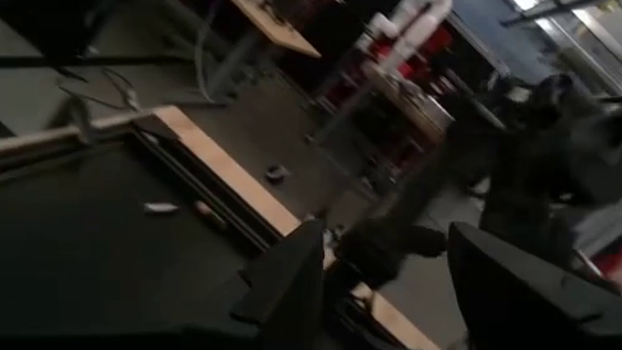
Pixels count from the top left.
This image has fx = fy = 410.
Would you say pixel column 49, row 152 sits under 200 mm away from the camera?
Nope
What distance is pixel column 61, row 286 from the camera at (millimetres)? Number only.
390
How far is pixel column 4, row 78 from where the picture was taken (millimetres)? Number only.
1834
